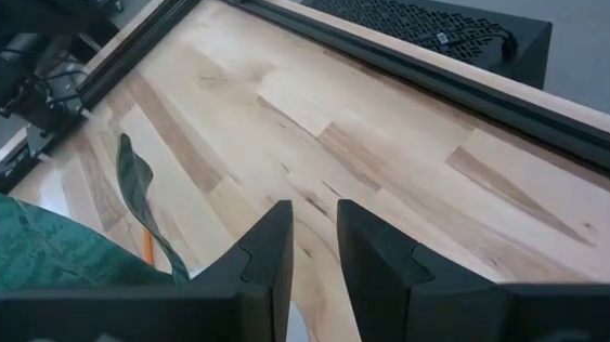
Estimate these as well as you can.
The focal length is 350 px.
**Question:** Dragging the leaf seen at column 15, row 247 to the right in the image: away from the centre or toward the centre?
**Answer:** toward the centre

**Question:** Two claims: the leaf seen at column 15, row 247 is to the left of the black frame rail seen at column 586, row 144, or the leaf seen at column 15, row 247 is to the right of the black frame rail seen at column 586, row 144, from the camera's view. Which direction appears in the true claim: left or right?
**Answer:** left

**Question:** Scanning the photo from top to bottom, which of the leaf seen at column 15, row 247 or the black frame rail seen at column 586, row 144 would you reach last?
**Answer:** the leaf

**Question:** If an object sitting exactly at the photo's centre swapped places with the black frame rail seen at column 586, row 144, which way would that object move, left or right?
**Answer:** right

